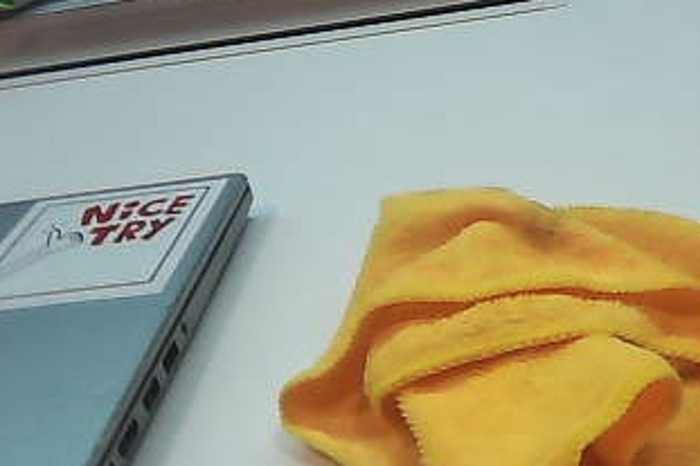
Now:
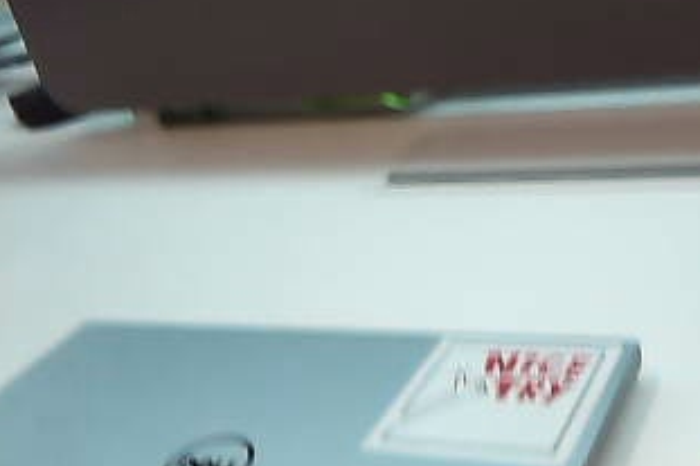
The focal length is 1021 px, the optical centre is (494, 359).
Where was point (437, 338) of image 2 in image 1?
[30, 205]
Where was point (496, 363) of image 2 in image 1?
[93, 215]
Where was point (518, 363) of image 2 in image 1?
[118, 212]
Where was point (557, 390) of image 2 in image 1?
[158, 226]
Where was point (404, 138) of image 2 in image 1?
[10, 38]
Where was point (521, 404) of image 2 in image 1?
[118, 245]
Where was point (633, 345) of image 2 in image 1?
[239, 174]
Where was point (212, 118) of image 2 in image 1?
out of view
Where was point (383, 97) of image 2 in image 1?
out of view
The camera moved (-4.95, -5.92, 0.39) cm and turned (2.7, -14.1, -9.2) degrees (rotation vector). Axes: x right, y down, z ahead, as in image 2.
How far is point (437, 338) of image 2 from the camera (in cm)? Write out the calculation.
In image 1: (30, 205)
Lens distortion: small
Corrected for the turn = (30, 205) rotated by (-2.7, 14.1, 9.2) degrees = (333, 216)
Shift in y = 216 − 338 = -122 px
Pixels from centre = 216 − 359 = -143 px
Depth = (focal length × move down − pixels from centre × move ahead) ÷ shift = (1021 × (-5.92) − (-143) × 0.39) ÷ (-122) = (-6044.32 − (-55.77)) ÷ (-122) = -5988.55 ÷ (-122) = 49.1 cm
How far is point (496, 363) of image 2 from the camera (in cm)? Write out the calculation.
In image 1: (93, 215)
Lens distortion: small
Corrected for the turn = (93, 215) rotated by (-2.7, 14.1, 9.2) degrees = (385, 232)
Shift in y = 232 − 363 = -131 px
Pixels from centre = 232 − 359 = -127 px
Depth = (focal length × move down − pixels from centre × move ahead) ÷ shift = (1021 × (-5.92) − (-127) × 0.39) ÷ (-131) = (-6044.32 − (-49.53)) ÷ (-131) = -5994.79 ÷ (-131) = 45.8 cm
